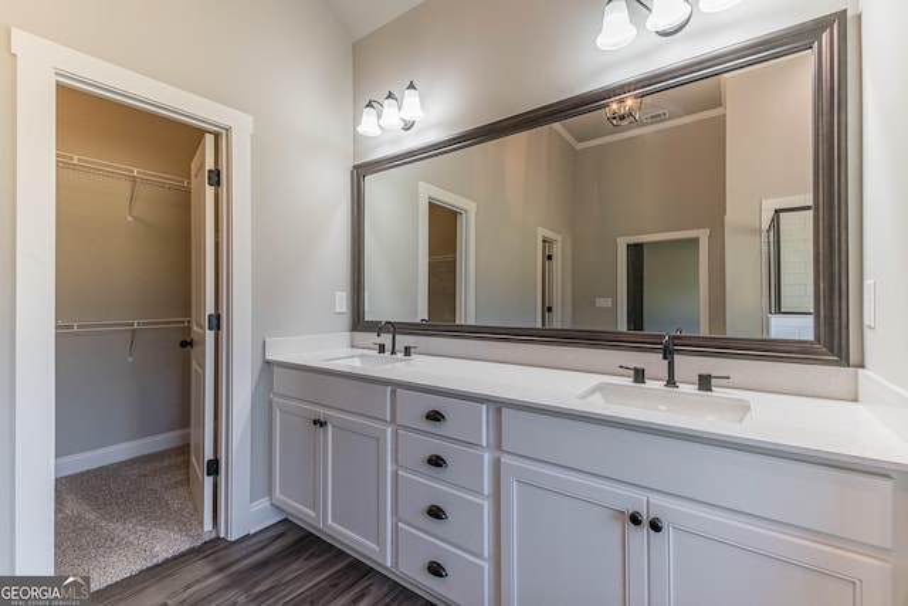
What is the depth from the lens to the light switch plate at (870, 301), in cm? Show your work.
Edge pixels: (870, 279), (870, 329)
True size across the view ~ 13.8 cm
Size in pixels = 329 - 279 = 50 px
Focal length ~ 410 px
Distance = focal length * true size / size in pixels = 410 * 13.8 / 50 = 113.2 cm
